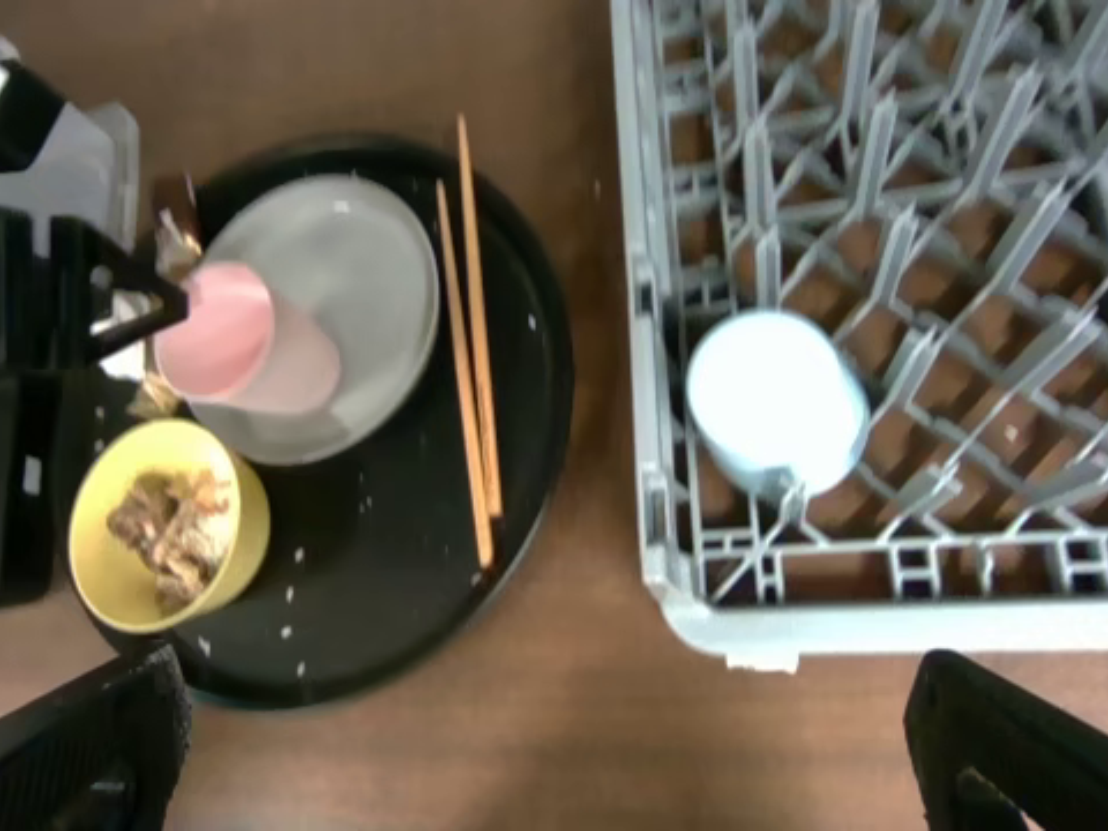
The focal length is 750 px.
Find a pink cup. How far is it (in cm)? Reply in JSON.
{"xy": [248, 356], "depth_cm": 38.9}
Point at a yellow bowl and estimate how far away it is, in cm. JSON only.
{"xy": [169, 446], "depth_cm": 45.8}
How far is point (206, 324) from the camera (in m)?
0.402
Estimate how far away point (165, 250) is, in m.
0.504
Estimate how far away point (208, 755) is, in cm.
43.8
